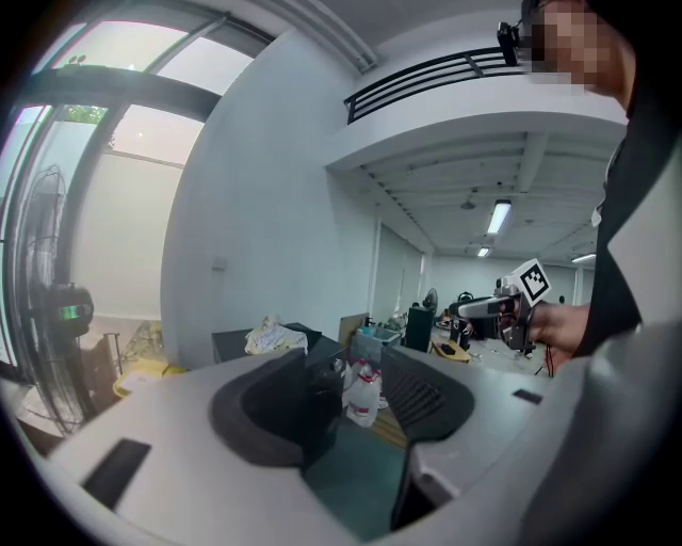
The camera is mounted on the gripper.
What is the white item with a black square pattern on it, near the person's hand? It is a square marker, like a printed fiducial tag, attached to a handheld device.
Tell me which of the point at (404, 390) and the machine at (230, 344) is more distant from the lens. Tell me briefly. It's the machine at (230, 344).
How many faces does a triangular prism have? A triangular prism has five faces.
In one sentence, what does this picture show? A fisheye view past a dark two-jawed gripper shows a white-walled room with a large window, cluttered tables and a person at the right holding a device.
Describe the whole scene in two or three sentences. A wide, rounded view shows a tall indoor space with white walls, a big dark-framed window on the left and a balcony with a black railing above. Dark gripper jaws fill the lower middle, with plastic-looking bags and cluttered surfaces beyond them. A person with a blurred-out face stands at the right, and ceiling lights are on in the back of the room.
